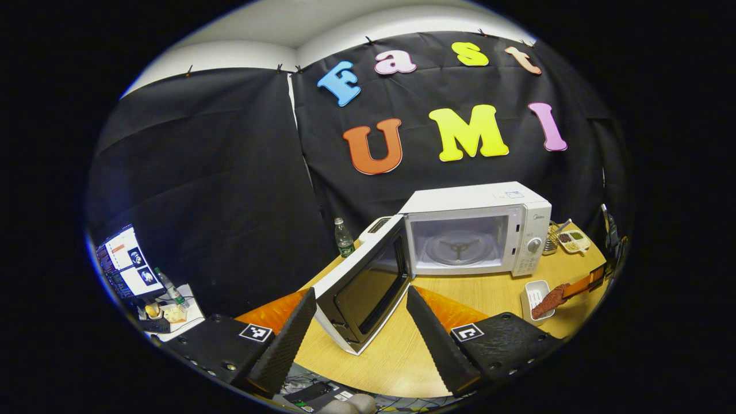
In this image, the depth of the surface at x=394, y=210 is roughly 36.0 inches.
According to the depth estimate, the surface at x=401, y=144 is 32.0 inches from the camera.
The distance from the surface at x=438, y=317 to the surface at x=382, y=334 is 13.8 inches.
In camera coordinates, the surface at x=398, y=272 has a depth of 18.5 inches.
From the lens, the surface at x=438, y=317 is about 3.5 inches away.
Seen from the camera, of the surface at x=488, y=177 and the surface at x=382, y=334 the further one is the surface at x=488, y=177.
